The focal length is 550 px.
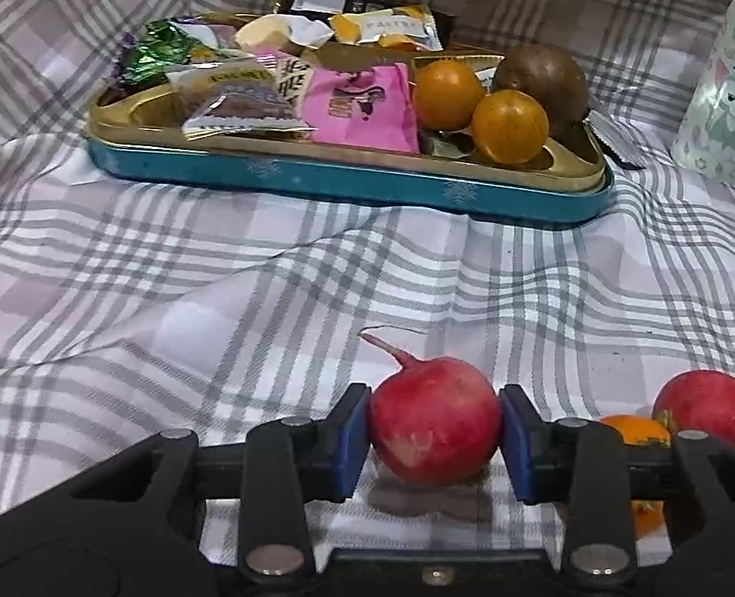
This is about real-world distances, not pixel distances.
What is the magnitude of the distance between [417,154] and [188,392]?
0.158 meters

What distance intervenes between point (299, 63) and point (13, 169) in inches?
6.87

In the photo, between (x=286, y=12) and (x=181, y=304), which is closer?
(x=181, y=304)

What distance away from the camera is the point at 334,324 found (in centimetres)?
21.7

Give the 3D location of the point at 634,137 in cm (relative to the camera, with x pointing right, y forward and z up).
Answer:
(21.2, 39.2, 12.9)

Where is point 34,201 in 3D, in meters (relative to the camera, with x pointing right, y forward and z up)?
(-0.179, 0.251, 0.048)

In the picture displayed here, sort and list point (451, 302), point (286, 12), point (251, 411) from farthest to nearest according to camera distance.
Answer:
point (286, 12) > point (451, 302) > point (251, 411)

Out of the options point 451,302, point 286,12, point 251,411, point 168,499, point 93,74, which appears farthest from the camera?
point 286,12

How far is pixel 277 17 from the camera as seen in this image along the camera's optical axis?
0.344m

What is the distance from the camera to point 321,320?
0.216m

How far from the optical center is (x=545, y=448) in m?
0.101

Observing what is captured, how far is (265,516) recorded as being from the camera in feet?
0.239

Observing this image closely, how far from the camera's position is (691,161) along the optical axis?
374 mm

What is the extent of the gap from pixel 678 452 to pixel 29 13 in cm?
37.4

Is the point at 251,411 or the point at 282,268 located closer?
the point at 251,411

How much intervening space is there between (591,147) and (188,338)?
0.242m

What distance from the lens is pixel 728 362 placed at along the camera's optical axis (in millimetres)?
221

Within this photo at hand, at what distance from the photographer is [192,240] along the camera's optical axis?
0.248m

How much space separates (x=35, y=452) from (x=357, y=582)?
124mm

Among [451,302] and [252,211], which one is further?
[252,211]

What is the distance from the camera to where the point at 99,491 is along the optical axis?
0.259ft

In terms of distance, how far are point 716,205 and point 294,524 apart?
1.232 ft

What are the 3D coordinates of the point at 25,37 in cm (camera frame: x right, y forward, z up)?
(-21.3, 25.8, 15.0)
